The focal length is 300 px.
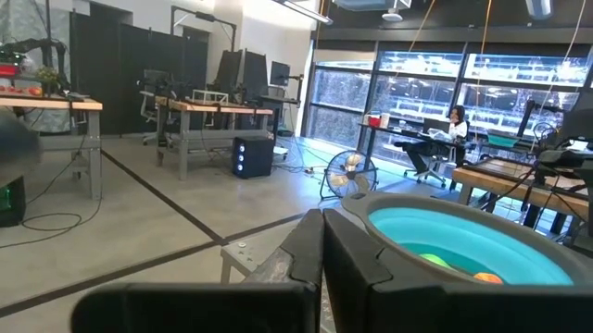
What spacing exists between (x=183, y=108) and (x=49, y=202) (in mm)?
1409

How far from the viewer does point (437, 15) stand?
405.1 cm

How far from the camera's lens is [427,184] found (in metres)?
3.647

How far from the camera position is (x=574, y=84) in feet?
10.543

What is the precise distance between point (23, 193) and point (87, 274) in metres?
0.986

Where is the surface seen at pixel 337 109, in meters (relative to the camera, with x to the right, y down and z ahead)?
(0.683, -1.039, 5.208)

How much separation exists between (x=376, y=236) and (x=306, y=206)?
2.843 metres

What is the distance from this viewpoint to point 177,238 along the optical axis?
7.275 ft

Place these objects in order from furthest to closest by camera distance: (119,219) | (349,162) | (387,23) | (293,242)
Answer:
(387,23) → (349,162) → (119,219) → (293,242)

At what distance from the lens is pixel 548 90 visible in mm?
3359

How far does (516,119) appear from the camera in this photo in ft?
11.734

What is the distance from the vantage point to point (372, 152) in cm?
434.7

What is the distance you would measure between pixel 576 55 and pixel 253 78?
11.959 feet

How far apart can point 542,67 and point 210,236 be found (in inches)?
156.67

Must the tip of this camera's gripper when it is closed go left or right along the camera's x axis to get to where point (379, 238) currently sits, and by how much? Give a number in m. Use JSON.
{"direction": "right", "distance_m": 0.059}

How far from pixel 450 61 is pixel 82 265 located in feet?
14.737

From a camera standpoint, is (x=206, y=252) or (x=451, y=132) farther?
(x=451, y=132)

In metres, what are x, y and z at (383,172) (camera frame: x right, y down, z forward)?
(1.111, 0.040, 3.930)

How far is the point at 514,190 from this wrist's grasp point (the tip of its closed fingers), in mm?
1748

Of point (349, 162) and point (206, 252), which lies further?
point (349, 162)

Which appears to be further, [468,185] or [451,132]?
[451,132]

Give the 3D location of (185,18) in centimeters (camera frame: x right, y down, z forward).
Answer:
(-167.8, -226.1, 443.6)

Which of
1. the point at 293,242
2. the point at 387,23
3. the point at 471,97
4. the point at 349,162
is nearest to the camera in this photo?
the point at 293,242

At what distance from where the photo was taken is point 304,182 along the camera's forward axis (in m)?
3.807

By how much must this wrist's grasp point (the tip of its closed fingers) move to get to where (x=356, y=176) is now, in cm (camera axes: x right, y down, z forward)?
(61.7, 5.4, 314.4)

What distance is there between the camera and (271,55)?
505.4cm

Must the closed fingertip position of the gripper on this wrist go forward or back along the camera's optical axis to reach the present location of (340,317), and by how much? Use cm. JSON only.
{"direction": "back", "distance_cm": 3.0}
